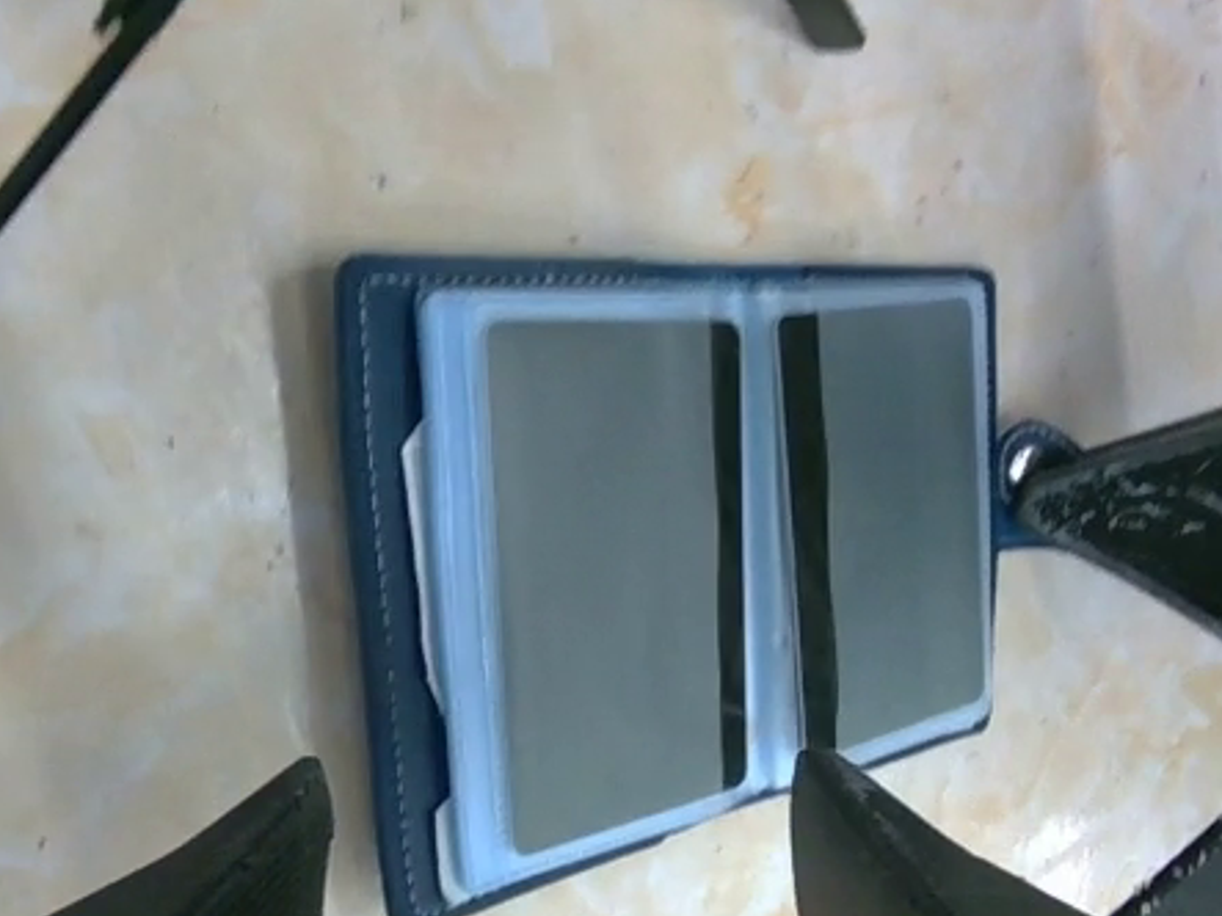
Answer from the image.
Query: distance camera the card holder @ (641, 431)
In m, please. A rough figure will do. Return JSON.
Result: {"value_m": 0.20}
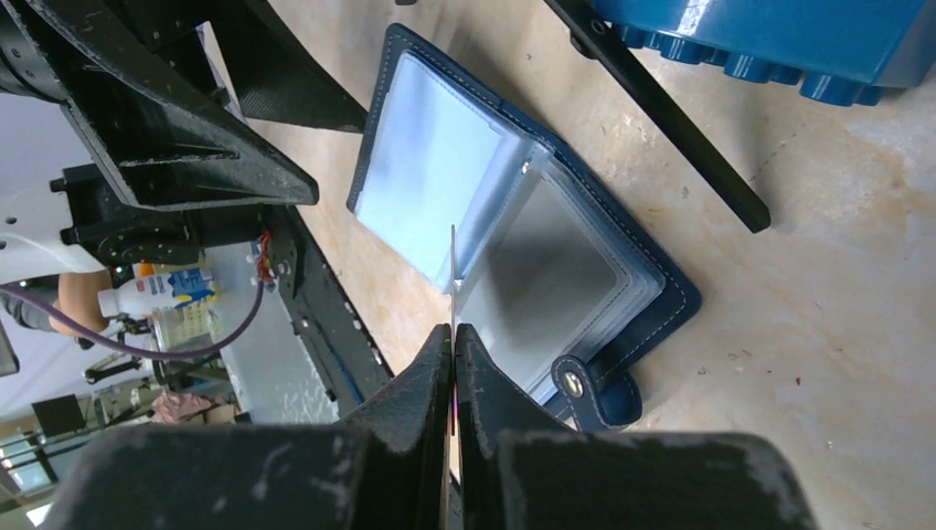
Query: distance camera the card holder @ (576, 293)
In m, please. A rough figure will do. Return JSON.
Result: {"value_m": 0.17}
